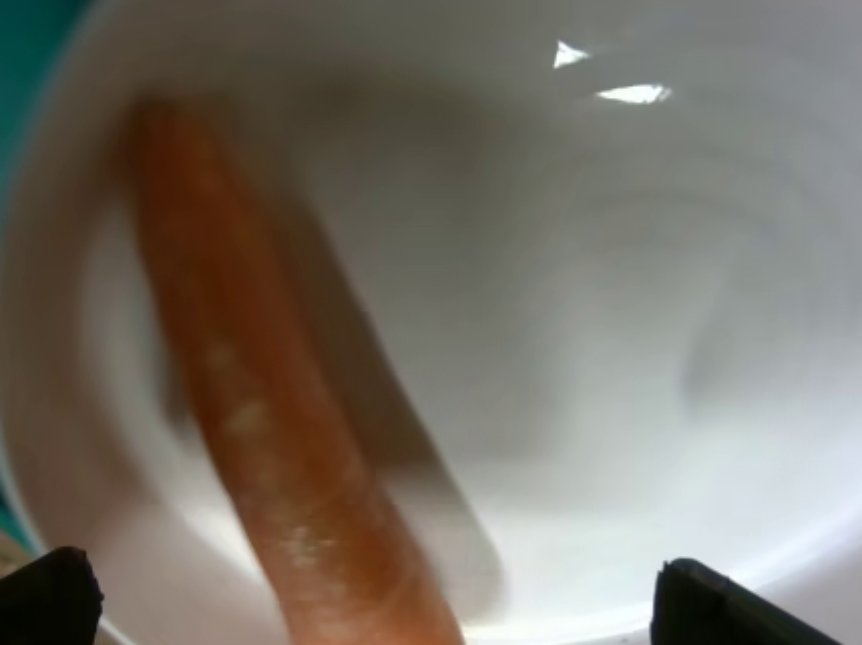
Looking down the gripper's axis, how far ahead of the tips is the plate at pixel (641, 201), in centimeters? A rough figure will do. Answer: 3 cm
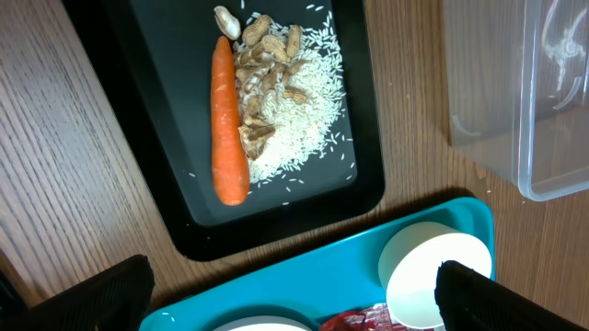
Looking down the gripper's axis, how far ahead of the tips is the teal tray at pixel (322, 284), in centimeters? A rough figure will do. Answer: 18 cm
